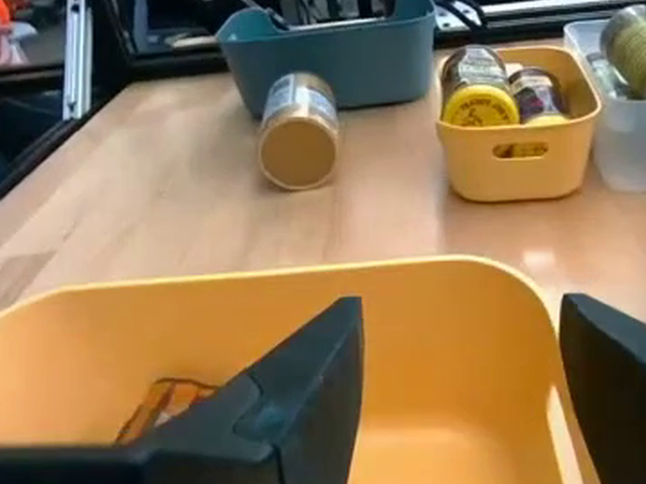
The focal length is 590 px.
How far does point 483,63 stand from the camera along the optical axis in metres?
0.399

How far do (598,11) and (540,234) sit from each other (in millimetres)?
465

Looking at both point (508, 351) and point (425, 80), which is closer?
point (508, 351)

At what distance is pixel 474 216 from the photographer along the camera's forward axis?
372mm

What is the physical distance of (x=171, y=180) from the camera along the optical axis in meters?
0.494

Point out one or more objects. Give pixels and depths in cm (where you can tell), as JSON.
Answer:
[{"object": "large yellow tray", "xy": [371, 286]}, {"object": "blue tray", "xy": [375, 67], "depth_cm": 52.9}]

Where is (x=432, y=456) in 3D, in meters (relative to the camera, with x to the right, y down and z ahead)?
(0.045, 0.087, 0.235)

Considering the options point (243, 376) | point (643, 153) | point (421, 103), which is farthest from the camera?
point (421, 103)

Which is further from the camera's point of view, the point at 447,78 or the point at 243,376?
the point at 447,78

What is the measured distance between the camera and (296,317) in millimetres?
239

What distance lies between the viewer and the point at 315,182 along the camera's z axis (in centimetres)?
44.1

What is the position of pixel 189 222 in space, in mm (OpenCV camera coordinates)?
(-93, -15, 432)

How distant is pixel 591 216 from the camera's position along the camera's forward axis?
0.348m

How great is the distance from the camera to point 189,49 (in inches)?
29.52

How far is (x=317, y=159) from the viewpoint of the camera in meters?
0.430

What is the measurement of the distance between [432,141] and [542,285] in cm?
20.1

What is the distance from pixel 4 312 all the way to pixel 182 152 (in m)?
0.325

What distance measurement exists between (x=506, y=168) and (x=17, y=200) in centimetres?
39.7
